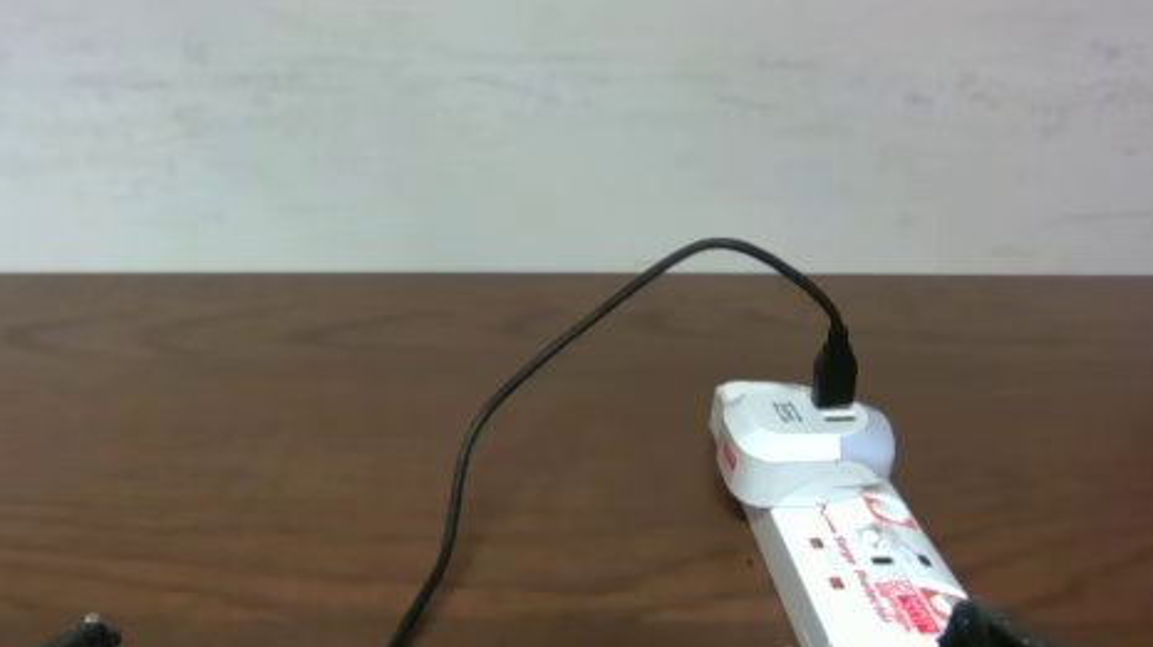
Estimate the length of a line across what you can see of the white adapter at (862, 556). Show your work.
Actual size ≈ 6.3 cm
Endpoints: (780, 593), (921, 531)
Size in the image = √((921 - 780)² + (593 - 531)²) = 154 px
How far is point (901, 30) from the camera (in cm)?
53.0
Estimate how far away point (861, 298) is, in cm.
56.1
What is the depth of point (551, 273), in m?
0.601
